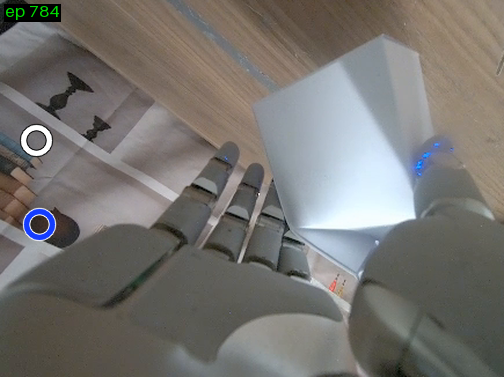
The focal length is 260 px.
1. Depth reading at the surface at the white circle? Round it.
49 centimetres
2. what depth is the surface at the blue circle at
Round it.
47 centimetres
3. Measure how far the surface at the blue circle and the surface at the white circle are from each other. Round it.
13 centimetres
